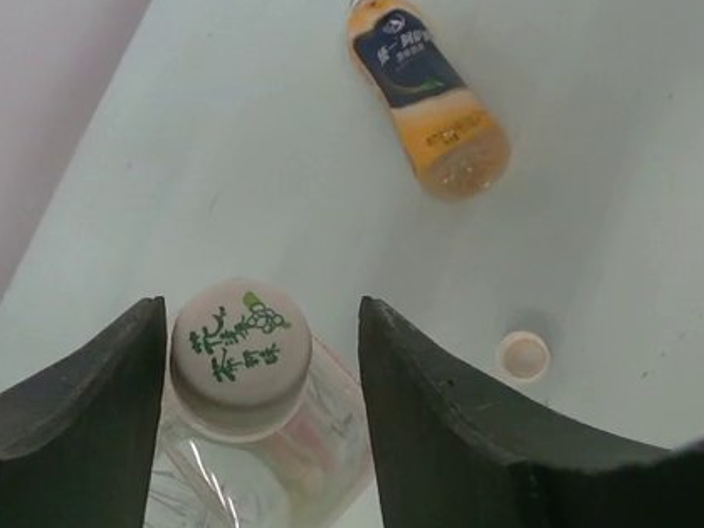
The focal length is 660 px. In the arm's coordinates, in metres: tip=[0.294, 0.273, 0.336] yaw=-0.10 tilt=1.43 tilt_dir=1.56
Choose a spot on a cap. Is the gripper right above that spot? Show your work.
Cap: at (242, 337)
Spot straight below the gripper: (260, 313)
Error right in the picture: about 0.003 m
Error up in the picture: about -0.010 m
Picture right, in the arm's axes = (cos(yaw), sin(yaw)) = (cos(-0.10), sin(-0.10)) = (0.995, -0.100)
Picture up, in the arm's axes = (-sin(yaw), cos(yaw)) = (0.100, 0.995)
Move = error right * picture right + error up * picture up = 0.003 * (0.995, -0.100) + (-0.010) * (0.100, 0.995) = (0.002, -0.010) m
Target = tip + move = (0.294, 0.273) + (0.002, -0.010) = (0.296, 0.263) m
Distance to move = sqrt(0.002^2 + (-0.010)^2) = 0.010 m
Lined up (within 0.02 m)? 0.010 < 0.02, so yes
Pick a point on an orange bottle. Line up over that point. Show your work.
Orange bottle: at (454, 143)
Spot straight below the gripper: (260, 313)
Error right in the picture: about -0.013 m (measured in the arm's xy plane; from this camera angle, the point appears right of the landing spot)
Error up in the picture: about 0.213 m
Picture right, in the arm's axes = (cos(yaw), sin(yaw)) = (cos(-0.10), sin(-0.10)) = (0.995, -0.100)
Picture up, in the arm's axes = (-sin(yaw), cos(yaw)) = (0.100, 0.995)
Move = error right * picture right + error up * picture up = -0.013 * (0.995, -0.100) + 0.213 * (0.100, 0.995) = (0.008, 0.213) m
Target = tip + move = (0.294, 0.273) + (0.008, 0.213) = (0.302, 0.486) m
Distance to move = sqrt(0.008^2 + 0.213^2) = 0.213 m
Lined up already (within 0.02 m)? 0.213 >= 0.02, so no
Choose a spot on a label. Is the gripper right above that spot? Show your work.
Label: at (399, 54)
Spot straight below the gripper: (260, 313)
Error right in the picture: about -0.042 m (measured in the arm's xy plane; from this camera angle, the point appears right of the landing spot)
Error up in the picture: about 0.305 m
Picture right, in the arm's axes = (cos(yaw), sin(yaw)) = (cos(-0.10), sin(-0.10)) = (0.995, -0.100)
Picture up, in the arm's axes = (-sin(yaw), cos(yaw)) = (0.100, 0.995)
Move = error right * picture right + error up * picture up = -0.042 * (0.995, -0.100) + 0.305 * (0.100, 0.995) = (-0.011, 0.308) m
Target = tip + move = (0.294, 0.273) + (-0.011, 0.308) = (0.283, 0.581) m
Distance to move = sqrt((-0.011)^2 + 0.308^2) = 0.308 m
Lined up (within 0.02 m)? 0.308 >= 0.02, so no
